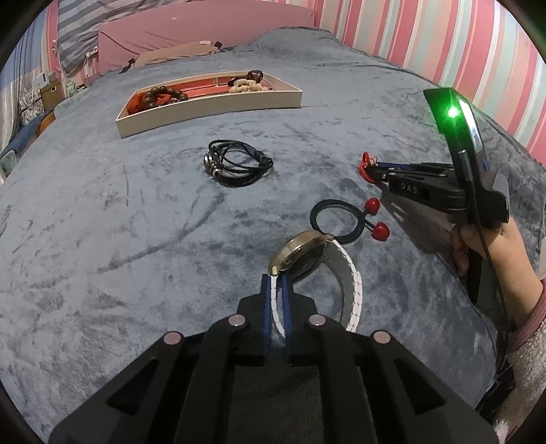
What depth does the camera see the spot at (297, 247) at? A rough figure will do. ~12 centimeters.
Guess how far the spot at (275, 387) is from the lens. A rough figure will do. ~9 centimeters.
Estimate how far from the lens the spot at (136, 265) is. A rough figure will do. ~13 centimeters.
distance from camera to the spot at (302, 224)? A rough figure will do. ~17 centimeters.
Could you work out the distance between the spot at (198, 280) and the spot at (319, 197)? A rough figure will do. ~13 centimeters.
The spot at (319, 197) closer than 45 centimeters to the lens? Yes.
